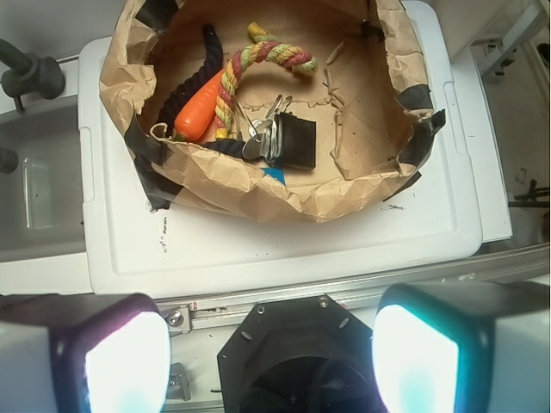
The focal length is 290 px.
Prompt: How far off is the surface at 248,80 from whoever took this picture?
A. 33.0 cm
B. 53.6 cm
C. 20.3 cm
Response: A

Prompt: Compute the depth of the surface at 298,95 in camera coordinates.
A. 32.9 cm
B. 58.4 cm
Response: A

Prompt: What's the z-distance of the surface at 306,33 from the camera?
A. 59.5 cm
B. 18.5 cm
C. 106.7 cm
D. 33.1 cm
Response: D

